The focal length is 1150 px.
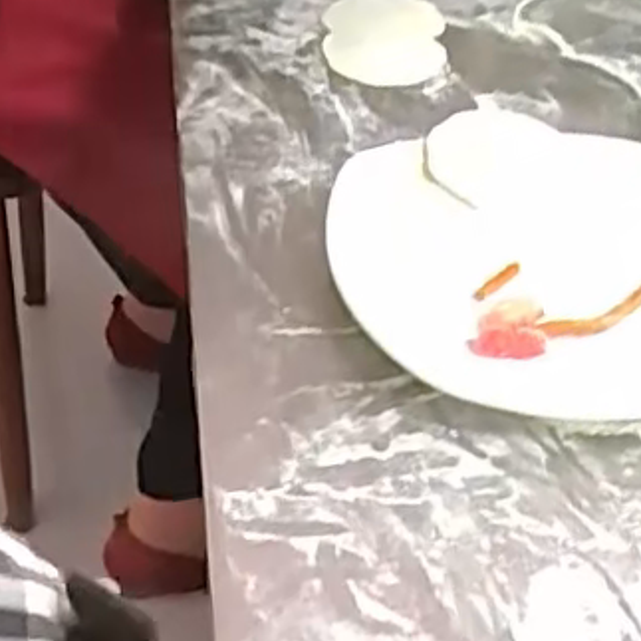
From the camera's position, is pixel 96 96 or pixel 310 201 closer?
pixel 310 201

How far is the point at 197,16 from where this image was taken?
2.195 ft

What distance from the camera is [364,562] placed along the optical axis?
37.2 centimetres

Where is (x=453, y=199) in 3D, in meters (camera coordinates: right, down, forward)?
(0.059, -0.054, 0.512)

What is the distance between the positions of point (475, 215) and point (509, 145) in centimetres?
4.0

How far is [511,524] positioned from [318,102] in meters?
0.289

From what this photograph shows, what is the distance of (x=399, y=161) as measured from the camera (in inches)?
20.35

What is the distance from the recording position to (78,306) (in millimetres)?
1389

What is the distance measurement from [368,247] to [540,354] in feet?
0.281

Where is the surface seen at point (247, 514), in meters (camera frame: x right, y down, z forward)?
(-0.024, 0.064, 0.386)

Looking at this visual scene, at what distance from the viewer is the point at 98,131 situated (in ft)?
2.705

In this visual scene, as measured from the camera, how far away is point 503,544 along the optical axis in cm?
38.0

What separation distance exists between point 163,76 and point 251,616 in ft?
1.671

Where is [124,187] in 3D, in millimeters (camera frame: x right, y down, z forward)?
(-148, -100, 859)

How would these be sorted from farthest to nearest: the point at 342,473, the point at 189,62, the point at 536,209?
the point at 189,62
the point at 536,209
the point at 342,473

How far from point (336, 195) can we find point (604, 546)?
7.78 inches

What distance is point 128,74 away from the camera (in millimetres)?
785

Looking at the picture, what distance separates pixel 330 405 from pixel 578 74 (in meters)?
0.306

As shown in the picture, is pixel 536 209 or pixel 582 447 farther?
pixel 536 209

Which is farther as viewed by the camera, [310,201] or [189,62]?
[189,62]

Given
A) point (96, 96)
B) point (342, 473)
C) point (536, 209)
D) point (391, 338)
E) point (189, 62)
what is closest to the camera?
point (342, 473)

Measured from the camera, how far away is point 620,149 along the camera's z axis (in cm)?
53.9

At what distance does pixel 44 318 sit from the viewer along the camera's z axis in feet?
4.593
